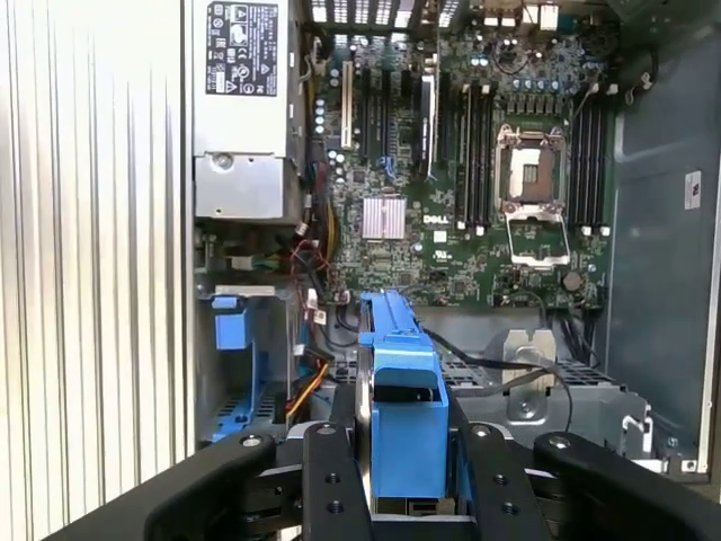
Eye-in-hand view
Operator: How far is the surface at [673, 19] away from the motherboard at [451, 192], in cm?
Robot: 24.4 cm
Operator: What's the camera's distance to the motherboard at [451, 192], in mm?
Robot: 472 mm
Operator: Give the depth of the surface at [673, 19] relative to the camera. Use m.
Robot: 0.394 m
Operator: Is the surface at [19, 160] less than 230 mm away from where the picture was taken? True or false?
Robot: False
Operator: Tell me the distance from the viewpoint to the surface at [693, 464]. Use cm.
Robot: 35.4 cm
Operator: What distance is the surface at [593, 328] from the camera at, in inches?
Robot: 19.8 in
